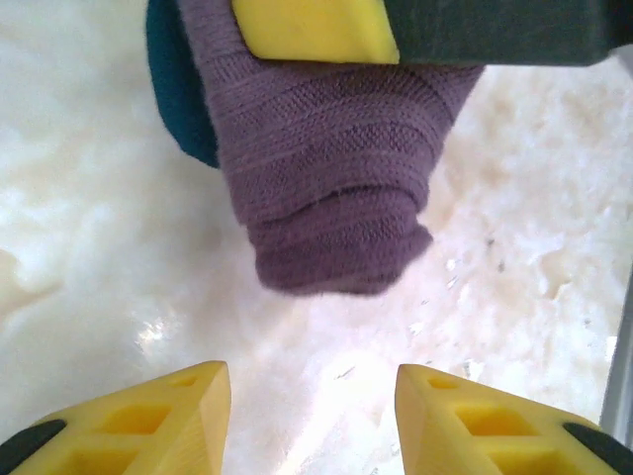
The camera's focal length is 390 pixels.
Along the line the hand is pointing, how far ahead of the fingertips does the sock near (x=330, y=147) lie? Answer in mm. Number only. 13
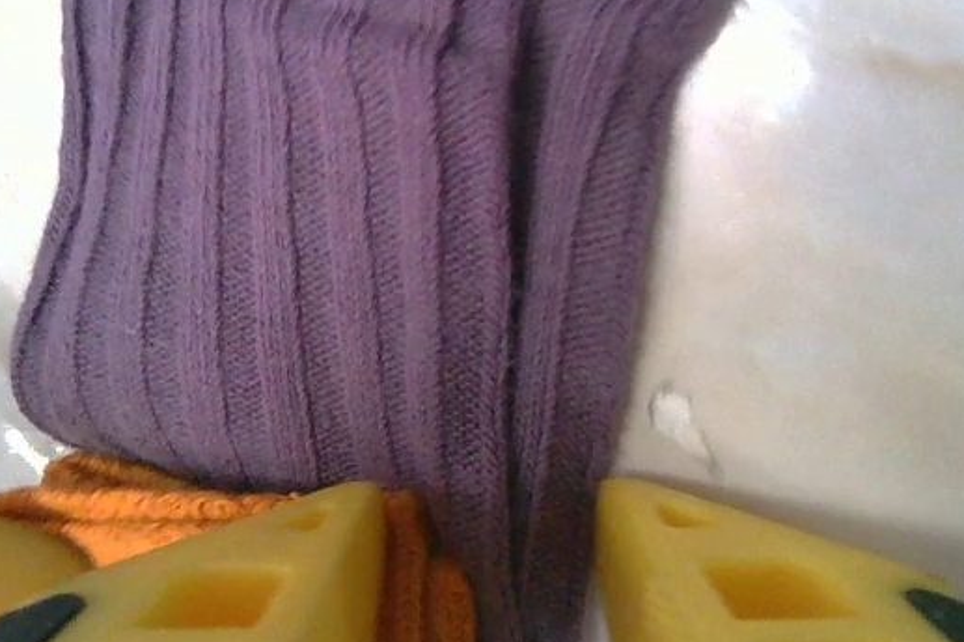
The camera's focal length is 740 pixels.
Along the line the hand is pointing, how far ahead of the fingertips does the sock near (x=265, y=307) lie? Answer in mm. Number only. 20
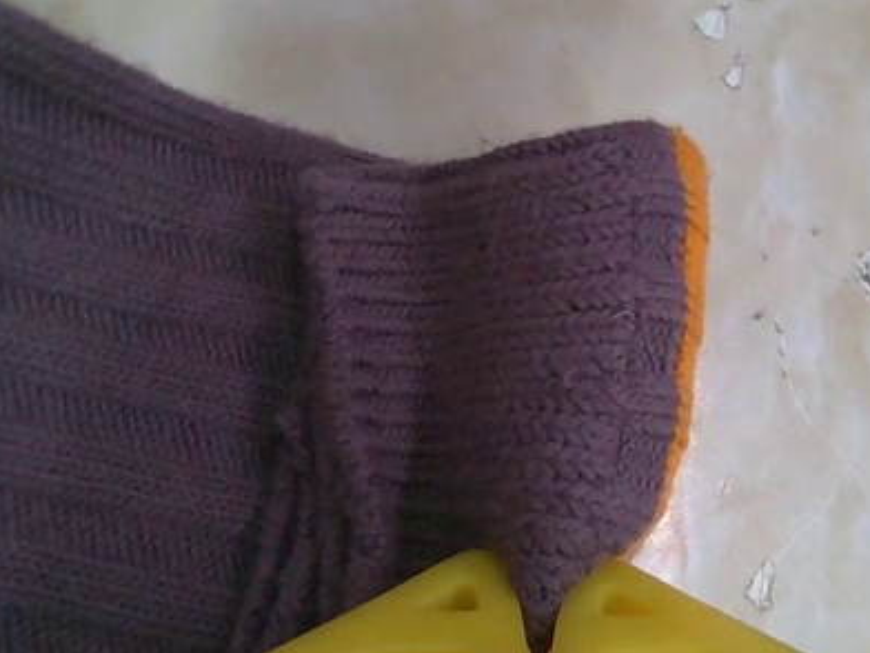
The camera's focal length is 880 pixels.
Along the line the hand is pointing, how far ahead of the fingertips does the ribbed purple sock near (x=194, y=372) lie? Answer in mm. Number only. 24
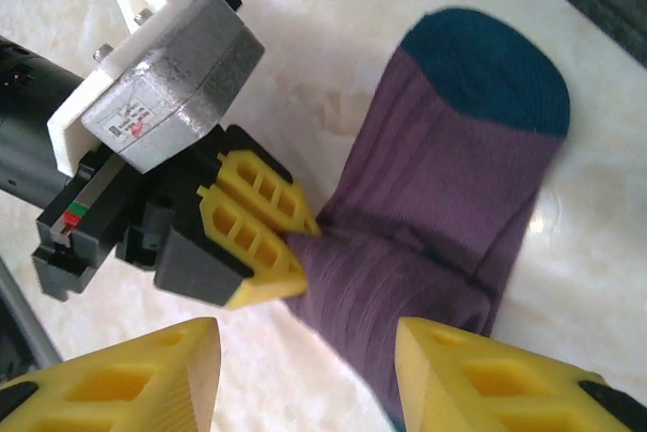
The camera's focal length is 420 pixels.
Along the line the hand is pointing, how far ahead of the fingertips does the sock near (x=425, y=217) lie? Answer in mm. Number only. 86
